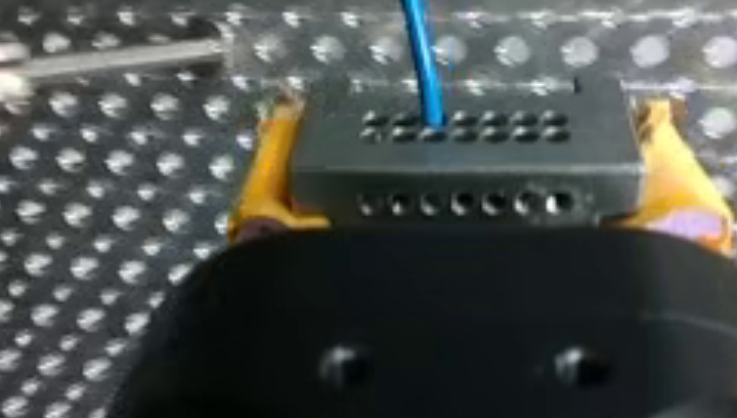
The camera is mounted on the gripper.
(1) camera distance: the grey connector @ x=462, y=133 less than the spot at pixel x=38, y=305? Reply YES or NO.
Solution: YES
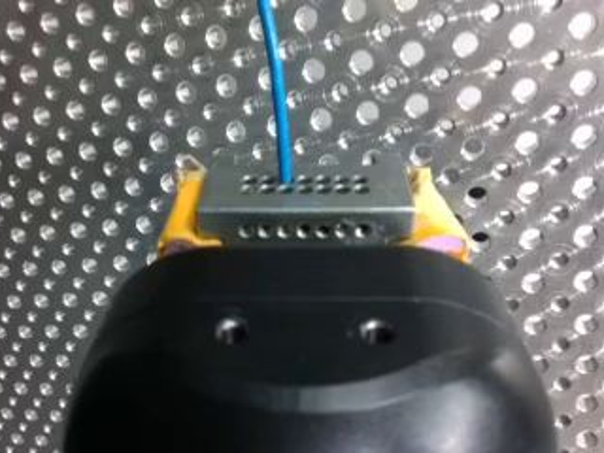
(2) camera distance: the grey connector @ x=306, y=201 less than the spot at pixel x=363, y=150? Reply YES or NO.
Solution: YES
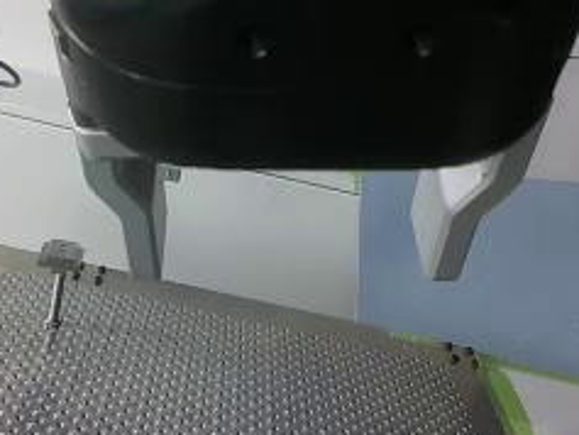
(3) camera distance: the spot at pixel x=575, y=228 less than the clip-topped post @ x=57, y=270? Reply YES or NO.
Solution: NO
